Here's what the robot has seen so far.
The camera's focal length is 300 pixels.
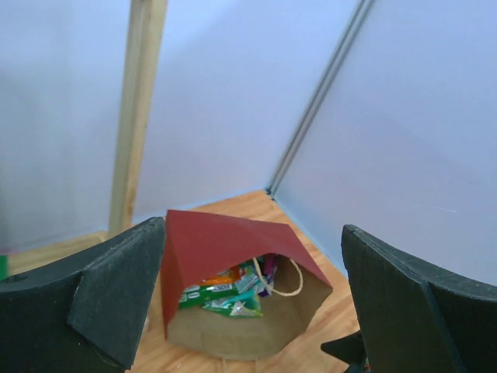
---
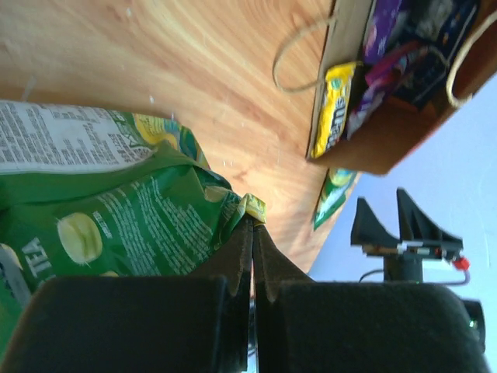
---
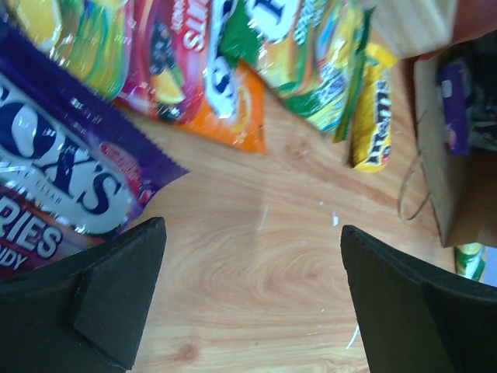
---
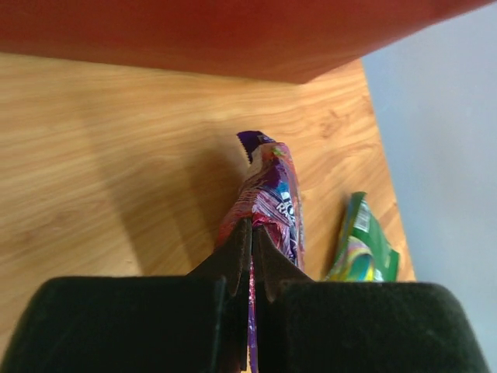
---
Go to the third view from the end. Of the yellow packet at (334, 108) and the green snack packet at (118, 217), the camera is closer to the green snack packet.
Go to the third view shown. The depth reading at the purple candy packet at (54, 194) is 11.8 centimeters.
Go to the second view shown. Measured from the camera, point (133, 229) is 13.0 centimeters away.
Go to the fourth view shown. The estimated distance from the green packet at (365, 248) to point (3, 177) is 33.1 centimeters.
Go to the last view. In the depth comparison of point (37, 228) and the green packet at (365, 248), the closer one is point (37, 228).
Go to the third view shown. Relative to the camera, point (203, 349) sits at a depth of 20.1 centimeters.
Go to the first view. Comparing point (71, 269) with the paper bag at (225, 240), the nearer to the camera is point (71, 269).
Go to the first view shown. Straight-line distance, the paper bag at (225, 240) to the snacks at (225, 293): 11.7 centimeters.
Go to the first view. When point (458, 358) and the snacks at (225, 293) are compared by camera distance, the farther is the snacks at (225, 293).
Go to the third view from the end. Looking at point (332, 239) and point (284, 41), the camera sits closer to point (284, 41).
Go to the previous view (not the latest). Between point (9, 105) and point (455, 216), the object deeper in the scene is point (455, 216).
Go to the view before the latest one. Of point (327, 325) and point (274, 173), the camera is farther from point (327, 325).
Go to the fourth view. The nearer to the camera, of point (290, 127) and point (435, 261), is point (290, 127).
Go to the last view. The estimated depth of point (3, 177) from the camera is 14.7 centimeters.
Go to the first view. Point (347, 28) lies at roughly 79.6 centimeters from the camera.
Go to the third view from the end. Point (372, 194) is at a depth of 79.3 centimeters.
